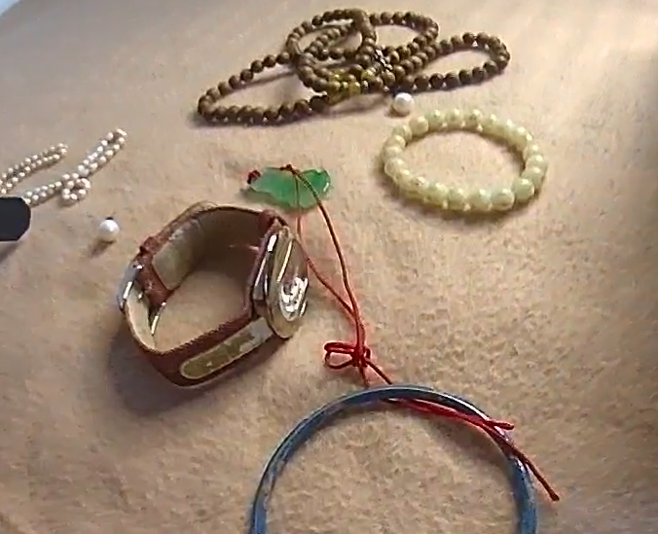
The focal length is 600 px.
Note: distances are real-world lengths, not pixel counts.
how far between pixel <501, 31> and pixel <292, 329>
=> 20 centimetres.
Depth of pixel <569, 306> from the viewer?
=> 16 centimetres.
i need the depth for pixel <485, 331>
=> 16 centimetres.
